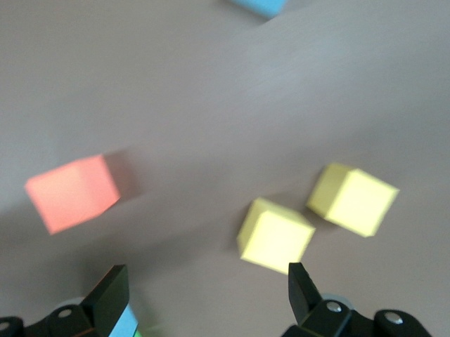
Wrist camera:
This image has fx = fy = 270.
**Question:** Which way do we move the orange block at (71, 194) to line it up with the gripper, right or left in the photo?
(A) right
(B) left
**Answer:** A

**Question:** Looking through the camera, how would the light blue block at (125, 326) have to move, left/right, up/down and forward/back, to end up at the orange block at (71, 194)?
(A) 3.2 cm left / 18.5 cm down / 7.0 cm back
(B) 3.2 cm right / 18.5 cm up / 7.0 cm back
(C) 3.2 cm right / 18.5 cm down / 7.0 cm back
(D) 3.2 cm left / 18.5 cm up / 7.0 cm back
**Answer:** D

